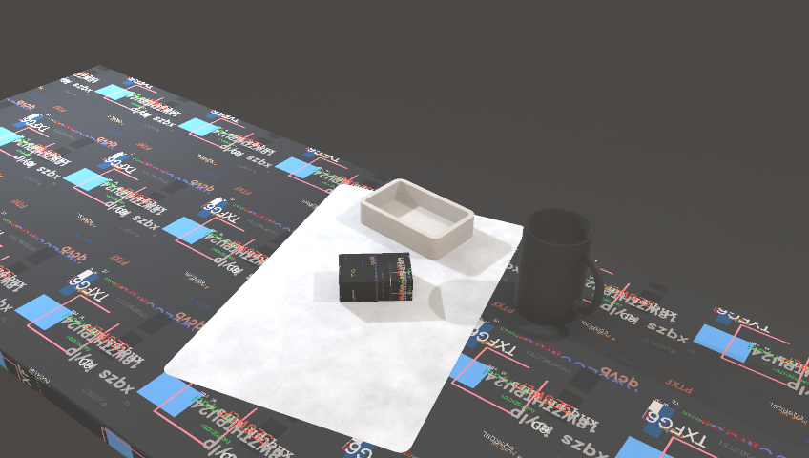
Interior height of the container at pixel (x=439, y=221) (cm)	3
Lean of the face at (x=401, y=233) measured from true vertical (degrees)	0
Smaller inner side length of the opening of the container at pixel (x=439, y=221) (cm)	7
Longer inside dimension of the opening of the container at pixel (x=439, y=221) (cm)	13
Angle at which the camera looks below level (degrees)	34
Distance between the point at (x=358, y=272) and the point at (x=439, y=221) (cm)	19
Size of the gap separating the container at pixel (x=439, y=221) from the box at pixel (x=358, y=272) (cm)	4
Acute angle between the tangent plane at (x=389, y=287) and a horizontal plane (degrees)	90
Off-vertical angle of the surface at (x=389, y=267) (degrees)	90
